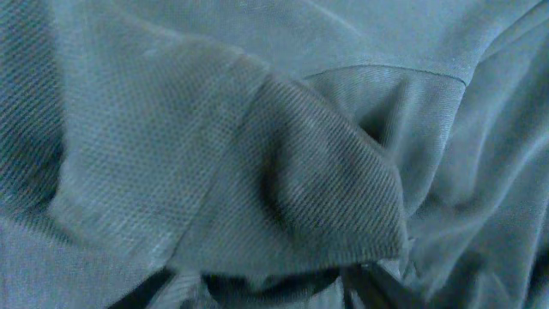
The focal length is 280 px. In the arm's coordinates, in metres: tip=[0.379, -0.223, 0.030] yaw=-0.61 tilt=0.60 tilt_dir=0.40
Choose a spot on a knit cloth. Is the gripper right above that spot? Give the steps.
Knit cloth: at (284, 172)
Where the gripper would land: (272, 253)
Gap right in the image: about 0.000 m
Gap up in the image: about 0.028 m
Image right, in the arm's axes = (cos(yaw), sin(yaw)) = (cos(-0.61), sin(-0.61)) = (0.820, -0.573)
Image up, in the arm's axes = (-sin(yaw), cos(yaw)) = (0.573, 0.820)
Move = gap right * image right + gap up * image up = 0.000 * (0.820, -0.573) + 0.028 * (0.573, 0.820) = (0.016, 0.023) m
Goal = tip + move = (0.379, -0.223) + (0.016, 0.023) = (0.395, -0.200) m
Length of the move = sqrt(0.016^2 + 0.023^2) = 0.028 m
Lined up (within 0.02 m)? 0.028 >= 0.02, so no
